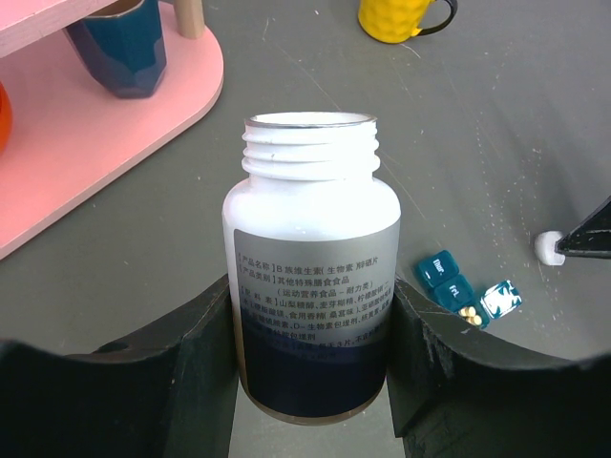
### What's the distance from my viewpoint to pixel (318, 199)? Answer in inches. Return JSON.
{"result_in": 3.7}

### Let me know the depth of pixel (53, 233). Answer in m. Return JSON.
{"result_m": 0.352}

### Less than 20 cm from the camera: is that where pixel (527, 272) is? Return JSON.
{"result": false}

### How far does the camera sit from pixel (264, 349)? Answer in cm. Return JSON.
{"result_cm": 10.6}

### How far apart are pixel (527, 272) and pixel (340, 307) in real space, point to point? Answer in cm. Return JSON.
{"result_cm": 41.0}

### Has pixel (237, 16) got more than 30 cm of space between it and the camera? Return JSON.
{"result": true}

